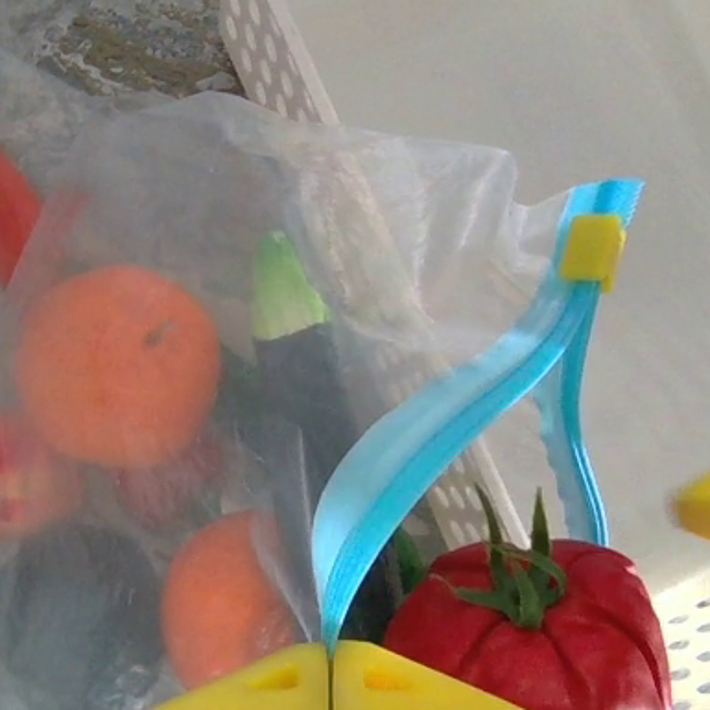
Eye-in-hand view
**Does dragging the yellow slider rightward take it away from the middle of the image?**
yes

**Compared with panning right, does panning the camera left carry more or less chance of the yellow slider blocking the middle of the view?**
less

